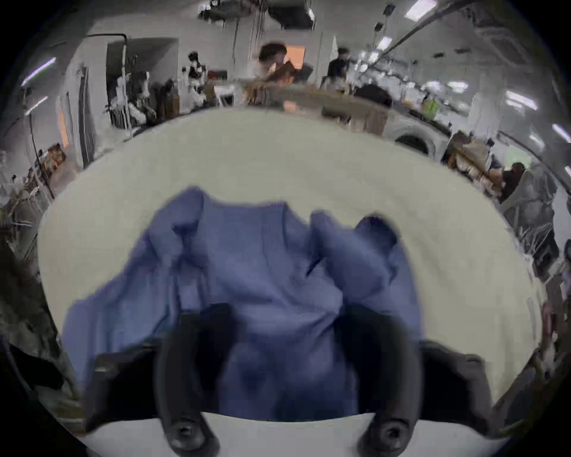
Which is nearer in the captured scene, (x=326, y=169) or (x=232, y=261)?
(x=232, y=261)

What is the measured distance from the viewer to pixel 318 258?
0.163 meters

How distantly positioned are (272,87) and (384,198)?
1.022 metres

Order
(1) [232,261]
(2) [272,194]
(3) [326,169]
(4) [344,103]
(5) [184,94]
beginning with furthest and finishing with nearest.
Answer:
(5) [184,94]
(4) [344,103]
(3) [326,169]
(2) [272,194]
(1) [232,261]

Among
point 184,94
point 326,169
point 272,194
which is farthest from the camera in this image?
point 184,94

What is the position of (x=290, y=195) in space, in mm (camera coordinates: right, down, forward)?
(6, -43, 208)

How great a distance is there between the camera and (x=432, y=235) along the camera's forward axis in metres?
0.195

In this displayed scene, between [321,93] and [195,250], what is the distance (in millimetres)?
1055

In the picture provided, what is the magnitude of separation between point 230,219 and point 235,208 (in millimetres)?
16

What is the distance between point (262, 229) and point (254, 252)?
2.6 centimetres

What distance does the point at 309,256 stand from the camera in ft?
0.531

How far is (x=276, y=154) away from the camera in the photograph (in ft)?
0.967

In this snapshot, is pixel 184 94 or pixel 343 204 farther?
pixel 184 94

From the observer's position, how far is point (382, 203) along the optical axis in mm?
227

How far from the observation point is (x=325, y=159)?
0.312 meters

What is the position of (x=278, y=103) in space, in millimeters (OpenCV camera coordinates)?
(-56, -951, 1053)

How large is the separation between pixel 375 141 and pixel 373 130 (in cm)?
63.6

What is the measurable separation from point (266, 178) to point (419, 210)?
26.7cm

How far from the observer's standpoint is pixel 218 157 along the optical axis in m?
0.264

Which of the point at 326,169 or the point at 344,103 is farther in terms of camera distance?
the point at 344,103

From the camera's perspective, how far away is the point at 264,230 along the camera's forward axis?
16.9 centimetres

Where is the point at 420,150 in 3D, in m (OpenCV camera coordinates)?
(1.081, -0.633, 0.975)

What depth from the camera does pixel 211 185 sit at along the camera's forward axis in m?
0.204
